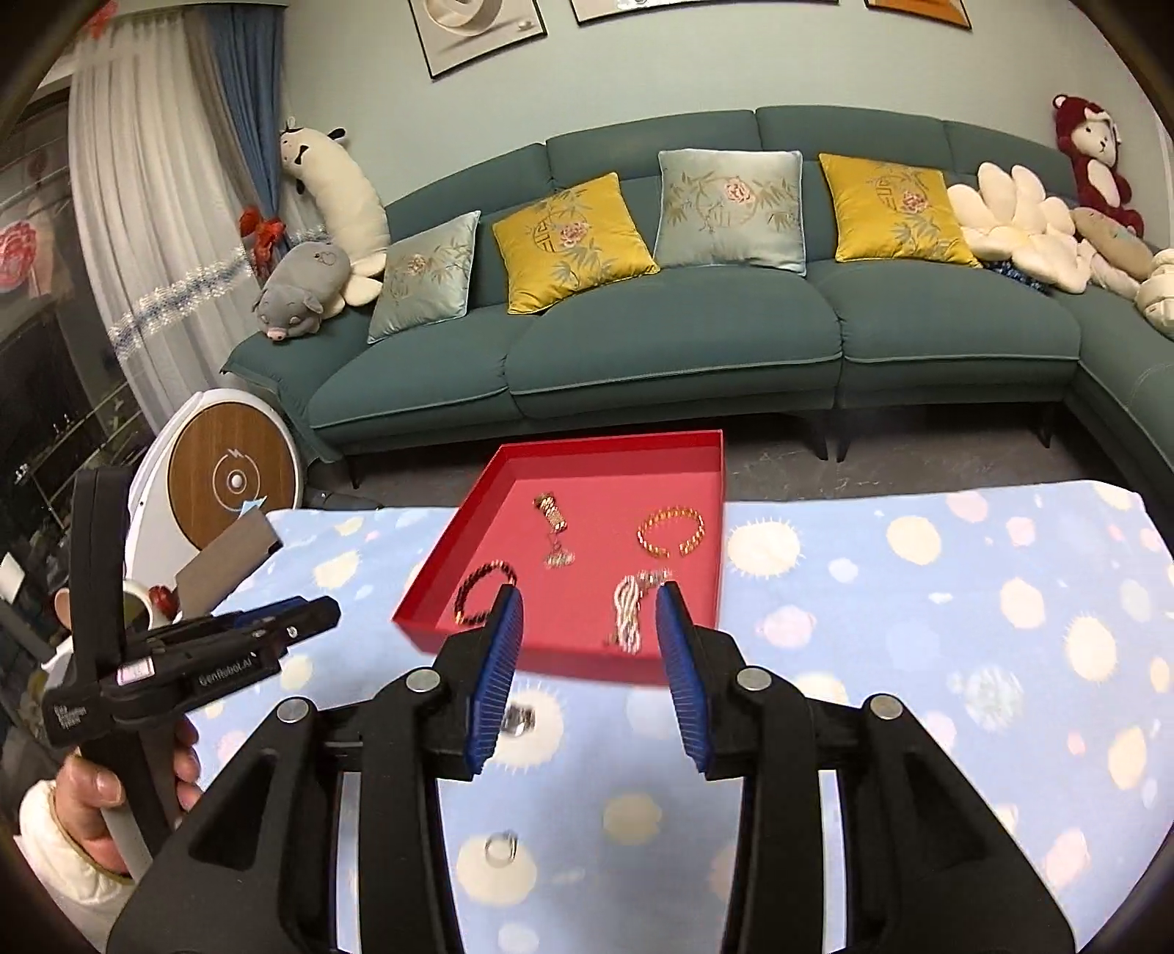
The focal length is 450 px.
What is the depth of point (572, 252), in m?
1.113
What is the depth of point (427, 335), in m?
1.168
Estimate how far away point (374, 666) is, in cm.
34.0
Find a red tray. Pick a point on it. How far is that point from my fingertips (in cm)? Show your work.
Where the fingertips would meet: pixel (591, 600), depth: about 12.9 cm
Red tray: pixel (605, 485), depth: about 46.7 cm
Forward = object depth - fingertip depth = 46.7 - 12.9 = 33.8 cm
Right of the fingertips: about 1.7 cm
Down from the fingertips: about -2.7 cm
Total distance = sqrt(forward^2 + right^2 + down^2) = sqrt(33.8^2 + 1.7^2 + (-2.7)^2) = 34.0 cm
